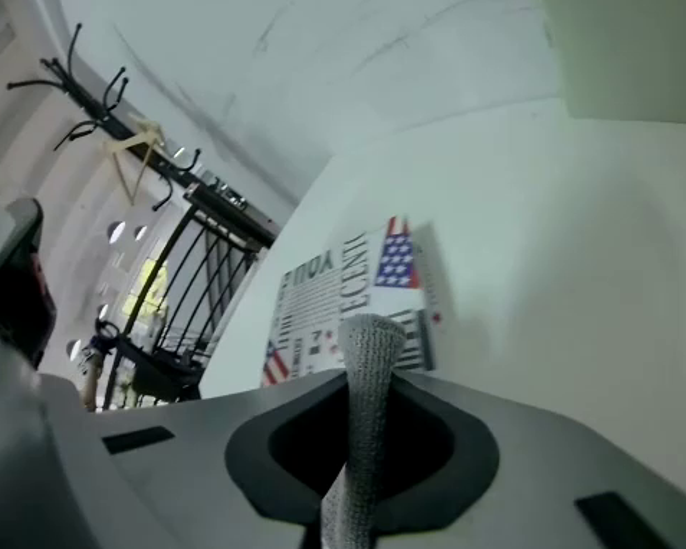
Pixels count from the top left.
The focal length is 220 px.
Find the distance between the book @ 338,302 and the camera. About 176 mm.
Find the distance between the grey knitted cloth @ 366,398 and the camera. About 88 mm.
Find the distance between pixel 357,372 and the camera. About 92 mm.
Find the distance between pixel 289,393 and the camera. About 79 mm.
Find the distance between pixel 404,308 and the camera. About 132 mm.
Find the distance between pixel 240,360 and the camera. About 310 mm.
